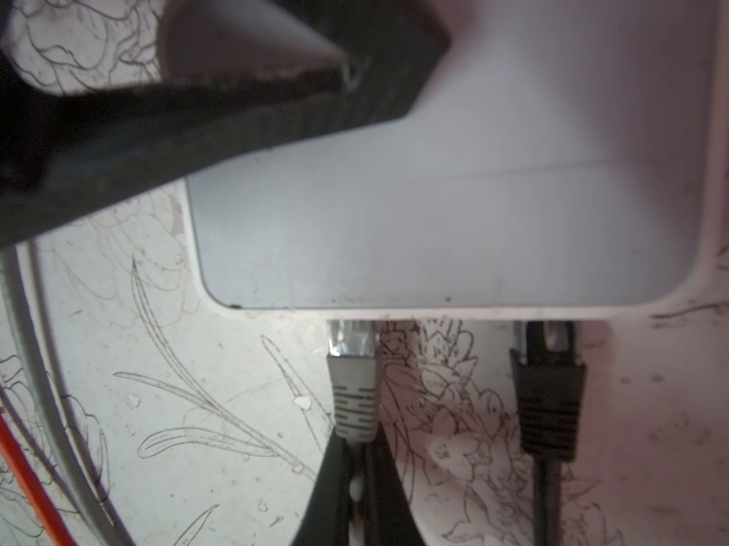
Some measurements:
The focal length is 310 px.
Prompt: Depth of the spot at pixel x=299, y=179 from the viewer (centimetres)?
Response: 6.2 centimetres

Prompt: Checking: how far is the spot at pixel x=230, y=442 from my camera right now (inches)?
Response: 4.4 inches

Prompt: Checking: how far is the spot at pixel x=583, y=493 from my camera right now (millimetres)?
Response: 87 millimetres

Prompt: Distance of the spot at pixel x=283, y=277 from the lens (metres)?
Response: 0.067 metres

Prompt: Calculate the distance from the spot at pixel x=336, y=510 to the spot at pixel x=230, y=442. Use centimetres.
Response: 6.7 centimetres

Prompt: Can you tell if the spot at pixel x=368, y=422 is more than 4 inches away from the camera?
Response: no

